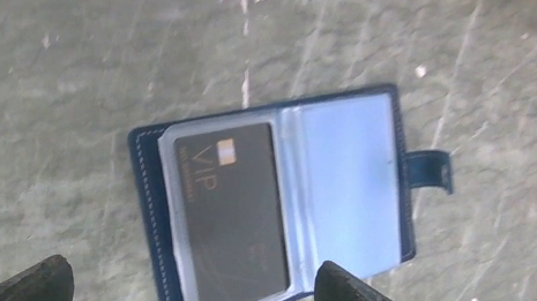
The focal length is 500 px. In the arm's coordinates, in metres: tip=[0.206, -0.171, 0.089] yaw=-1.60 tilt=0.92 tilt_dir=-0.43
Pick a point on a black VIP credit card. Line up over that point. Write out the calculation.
Black VIP credit card: at (225, 158)
Where the gripper would land: (114, 235)
Error right in the picture: about 0.048 m
Error up in the picture: about 0.034 m
Picture right, in the arm's axes = (cos(yaw), sin(yaw)) = (cos(-1.60), sin(-1.60)) = (-0.029, -1.000)
Picture up, in the arm's axes = (-sin(yaw), cos(yaw)) = (1.000, -0.029)
Move = error right * picture right + error up * picture up = 0.048 * (-0.029, -1.000) + 0.034 * (1.000, -0.029) = (0.033, -0.049) m
New position = tip + move = (0.206, -0.171) + (0.033, -0.049) = (0.239, -0.220) m
Length of the move = sqrt(0.033^2 + (-0.049)^2) = 0.059 m
Lined up to begin with (within 0.02 m)? 0.059 >= 0.02, so no
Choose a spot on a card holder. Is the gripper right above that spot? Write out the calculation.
Card holder: at (276, 182)
Where the gripper would land: (114, 235)
Error right in the picture: about 0.077 m
Error up in the picture: about 0.024 m
Picture right, in the arm's axes = (cos(yaw), sin(yaw)) = (cos(-1.60), sin(-1.60)) = (-0.029, -1.000)
Picture up, in the arm's axes = (-sin(yaw), cos(yaw)) = (1.000, -0.029)
Move = error right * picture right + error up * picture up = 0.077 * (-0.029, -1.000) + 0.024 * (1.000, -0.029) = (0.022, -0.078) m
New position = tip + move = (0.206, -0.171) + (0.022, -0.078) = (0.228, -0.249) m
Length of the move = sqrt(0.022^2 + (-0.078)^2) = 0.081 m
Lined up (within 0.02 m)? 0.081 >= 0.02, so no
